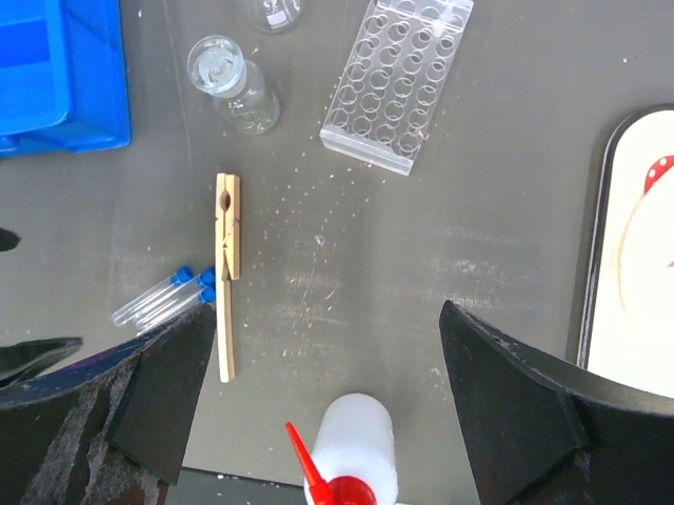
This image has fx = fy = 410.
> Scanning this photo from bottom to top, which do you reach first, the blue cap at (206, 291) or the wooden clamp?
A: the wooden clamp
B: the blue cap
B
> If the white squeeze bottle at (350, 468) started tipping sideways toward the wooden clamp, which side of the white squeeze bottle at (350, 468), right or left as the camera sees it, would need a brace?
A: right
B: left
B
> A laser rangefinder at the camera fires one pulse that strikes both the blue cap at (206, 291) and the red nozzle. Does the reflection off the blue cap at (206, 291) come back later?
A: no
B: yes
B
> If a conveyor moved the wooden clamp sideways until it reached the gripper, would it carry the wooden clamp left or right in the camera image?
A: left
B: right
B
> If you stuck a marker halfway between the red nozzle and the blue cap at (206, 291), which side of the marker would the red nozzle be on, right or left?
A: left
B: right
B
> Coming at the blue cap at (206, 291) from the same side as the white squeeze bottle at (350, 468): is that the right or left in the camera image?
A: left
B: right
B
